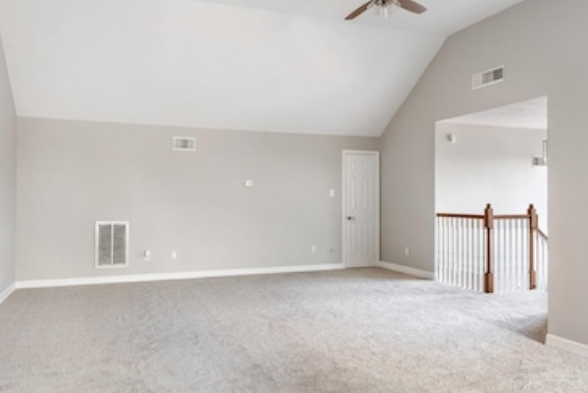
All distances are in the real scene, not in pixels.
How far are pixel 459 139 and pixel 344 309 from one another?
3.56m

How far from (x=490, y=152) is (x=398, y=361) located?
4.98 metres

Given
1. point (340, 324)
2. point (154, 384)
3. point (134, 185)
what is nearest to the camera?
point (154, 384)

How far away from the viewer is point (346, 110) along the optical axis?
26.2 feet

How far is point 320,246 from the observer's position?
28.1 feet

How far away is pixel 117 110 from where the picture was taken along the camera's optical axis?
702cm

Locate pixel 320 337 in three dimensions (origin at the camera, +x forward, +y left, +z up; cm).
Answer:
(459, -25, -133)

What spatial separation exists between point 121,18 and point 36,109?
222 centimetres

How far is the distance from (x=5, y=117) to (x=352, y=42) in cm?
481

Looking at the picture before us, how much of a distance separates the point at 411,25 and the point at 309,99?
6.46 feet

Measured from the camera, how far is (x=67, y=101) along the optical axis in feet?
21.8

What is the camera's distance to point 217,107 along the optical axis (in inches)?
289

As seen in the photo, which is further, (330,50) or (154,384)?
(330,50)

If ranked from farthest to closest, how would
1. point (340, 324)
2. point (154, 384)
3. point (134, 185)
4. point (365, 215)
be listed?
point (365, 215), point (134, 185), point (340, 324), point (154, 384)

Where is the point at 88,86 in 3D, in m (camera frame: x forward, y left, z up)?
(6.46, 2.91, 1.56)

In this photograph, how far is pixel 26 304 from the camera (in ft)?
18.9

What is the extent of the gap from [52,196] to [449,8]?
6.14 m

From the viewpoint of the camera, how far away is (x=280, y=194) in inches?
325

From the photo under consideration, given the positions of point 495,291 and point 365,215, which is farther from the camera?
point 365,215

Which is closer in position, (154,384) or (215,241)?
(154,384)

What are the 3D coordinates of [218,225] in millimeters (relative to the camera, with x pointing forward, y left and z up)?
(7856, 1262, -467)

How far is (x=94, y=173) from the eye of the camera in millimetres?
7127

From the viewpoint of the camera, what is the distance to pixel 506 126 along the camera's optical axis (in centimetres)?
779
